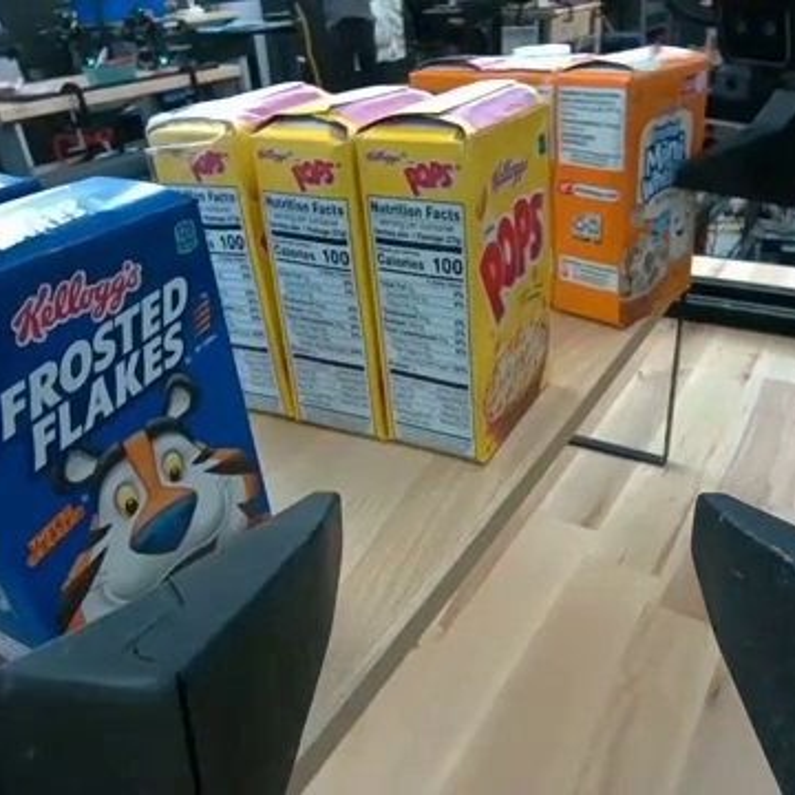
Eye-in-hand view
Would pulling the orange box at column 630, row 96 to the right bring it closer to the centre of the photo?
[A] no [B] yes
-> A
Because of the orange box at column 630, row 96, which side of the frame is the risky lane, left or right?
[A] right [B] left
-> A
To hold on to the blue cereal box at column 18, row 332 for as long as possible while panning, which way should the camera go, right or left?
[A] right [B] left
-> B
